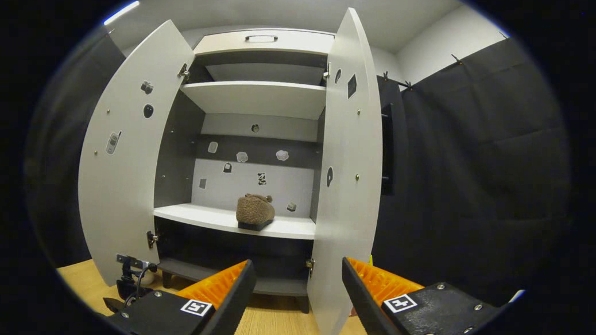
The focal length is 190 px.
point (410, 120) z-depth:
98.3 centimeters
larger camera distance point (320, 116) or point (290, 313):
Point (320, 116)
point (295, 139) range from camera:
77.8 centimeters
